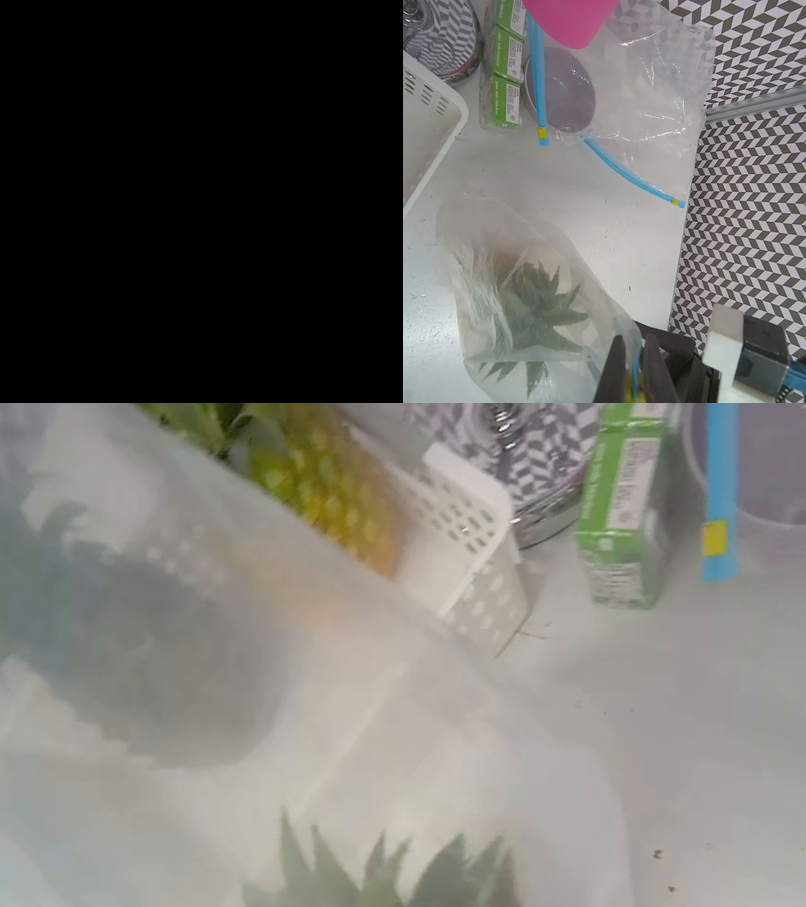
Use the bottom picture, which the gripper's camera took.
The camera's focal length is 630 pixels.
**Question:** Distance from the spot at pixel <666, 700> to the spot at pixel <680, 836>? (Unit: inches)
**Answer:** approximately 2.5 in

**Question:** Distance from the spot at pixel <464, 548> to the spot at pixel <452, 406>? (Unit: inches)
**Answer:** approximately 3.9 in

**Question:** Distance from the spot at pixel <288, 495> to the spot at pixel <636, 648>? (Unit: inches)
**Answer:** approximately 7.3 in

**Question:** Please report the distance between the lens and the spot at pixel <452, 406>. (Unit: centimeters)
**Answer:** approximately 40.7 cm

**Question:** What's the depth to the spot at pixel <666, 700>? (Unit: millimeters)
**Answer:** approximately 313 mm

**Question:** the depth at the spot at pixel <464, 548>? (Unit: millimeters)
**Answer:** approximately 351 mm

